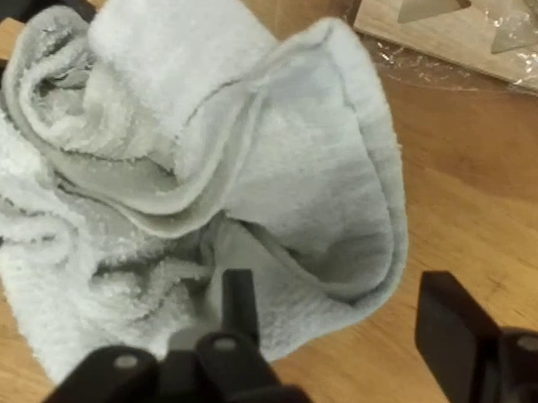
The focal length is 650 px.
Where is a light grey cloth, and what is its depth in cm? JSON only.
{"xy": [177, 153], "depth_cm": 19.0}
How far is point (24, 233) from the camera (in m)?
0.193
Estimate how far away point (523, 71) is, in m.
0.318
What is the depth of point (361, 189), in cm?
17.8
